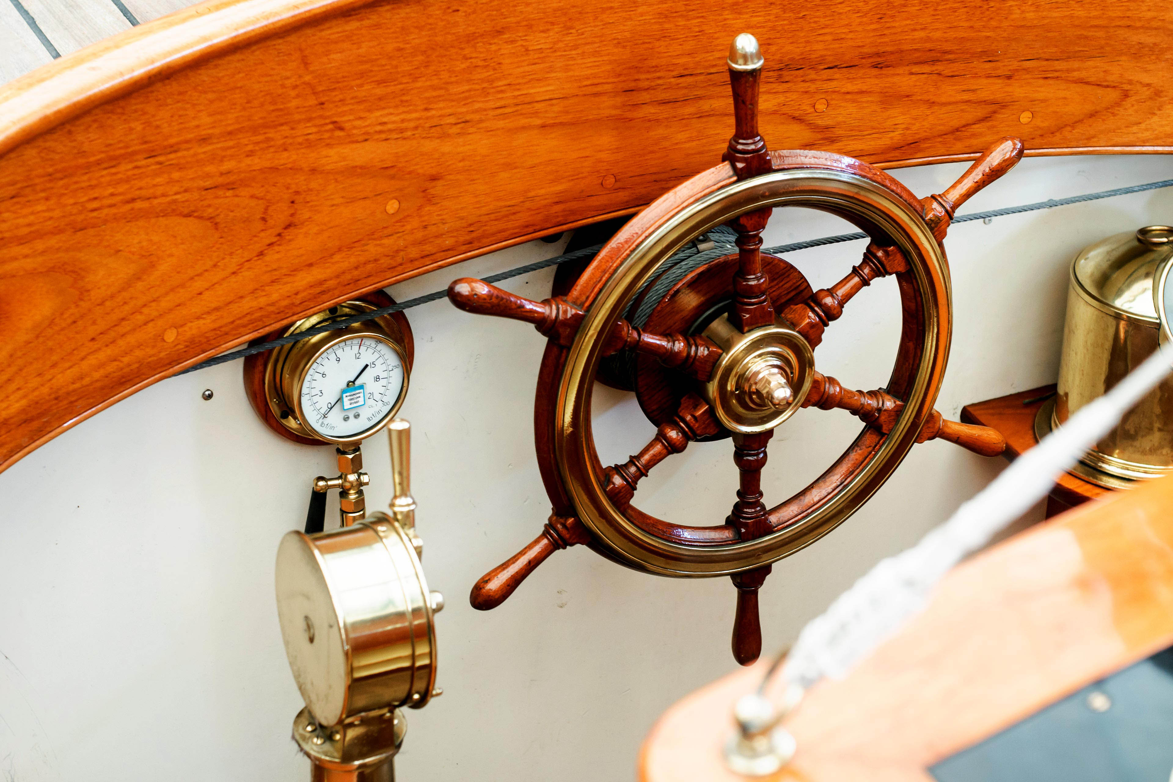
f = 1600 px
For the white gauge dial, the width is 0.4 feet.
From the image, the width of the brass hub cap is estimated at 0.4 feet.
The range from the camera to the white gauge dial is 5.7 feet.
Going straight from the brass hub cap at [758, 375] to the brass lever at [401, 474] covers 1.5 feet.
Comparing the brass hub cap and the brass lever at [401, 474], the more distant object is the brass hub cap.
